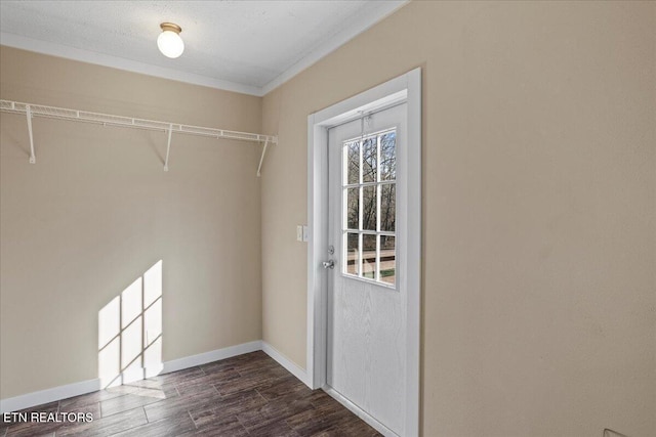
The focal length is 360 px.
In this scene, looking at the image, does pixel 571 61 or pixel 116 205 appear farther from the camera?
pixel 116 205

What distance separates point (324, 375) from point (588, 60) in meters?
2.37

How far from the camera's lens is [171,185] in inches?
113

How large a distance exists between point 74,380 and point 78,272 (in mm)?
745

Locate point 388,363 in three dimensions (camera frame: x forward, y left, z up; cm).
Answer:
(207, -35, -84)

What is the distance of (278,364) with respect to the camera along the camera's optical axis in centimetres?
300

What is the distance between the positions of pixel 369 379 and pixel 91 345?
1970 mm

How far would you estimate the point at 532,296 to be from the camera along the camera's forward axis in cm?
133

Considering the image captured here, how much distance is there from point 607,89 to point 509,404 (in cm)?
118

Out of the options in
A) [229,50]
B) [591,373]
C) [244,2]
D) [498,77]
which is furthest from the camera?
[229,50]

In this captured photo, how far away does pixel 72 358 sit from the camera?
2.48 m

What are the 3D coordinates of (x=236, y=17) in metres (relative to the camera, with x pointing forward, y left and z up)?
(2.10, 0.54, 1.18)

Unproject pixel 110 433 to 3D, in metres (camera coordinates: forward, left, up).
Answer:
(2.07, 1.26, -1.25)

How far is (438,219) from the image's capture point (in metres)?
1.67

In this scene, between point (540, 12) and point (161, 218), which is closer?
point (540, 12)

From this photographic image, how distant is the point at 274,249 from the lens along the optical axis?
123 inches

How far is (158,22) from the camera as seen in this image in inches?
84.7

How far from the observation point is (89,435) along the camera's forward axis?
2.05 meters

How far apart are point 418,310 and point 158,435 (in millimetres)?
1660

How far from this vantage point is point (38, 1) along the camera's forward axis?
194 cm

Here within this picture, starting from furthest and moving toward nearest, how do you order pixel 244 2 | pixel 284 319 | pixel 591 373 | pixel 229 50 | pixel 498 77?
pixel 284 319 > pixel 229 50 > pixel 244 2 > pixel 498 77 > pixel 591 373

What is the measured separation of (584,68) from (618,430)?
1163mm

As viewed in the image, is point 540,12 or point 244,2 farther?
point 244,2
